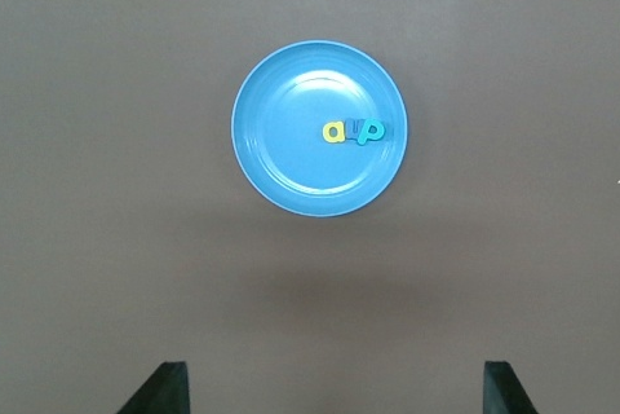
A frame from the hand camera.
[INFO] the blue plate located at [320, 126] lateral side relative to the gripper: left
[INFO] remaining stroke from the fingertips to the blue plate located at [320, 126] (cm): 42
[INFO] vertical end effector jog to the blue plate located at [320, 126] in wrist frame (cm): up by 9
